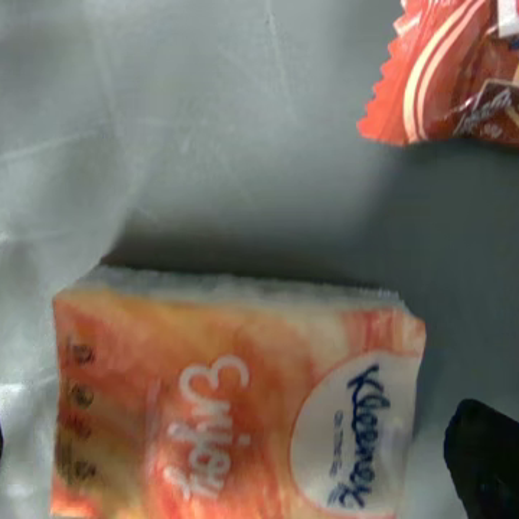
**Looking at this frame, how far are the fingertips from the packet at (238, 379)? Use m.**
0.015

